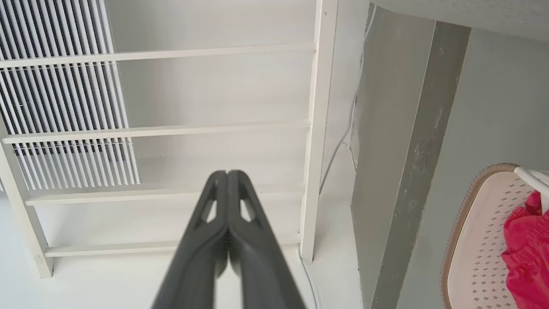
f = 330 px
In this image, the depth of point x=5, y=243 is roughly 928 millimeters.
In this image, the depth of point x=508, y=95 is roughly 606 millimeters.
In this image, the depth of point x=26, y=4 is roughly 654 millimeters.
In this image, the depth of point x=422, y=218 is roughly 875 millimeters.
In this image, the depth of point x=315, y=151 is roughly 898 millimeters.
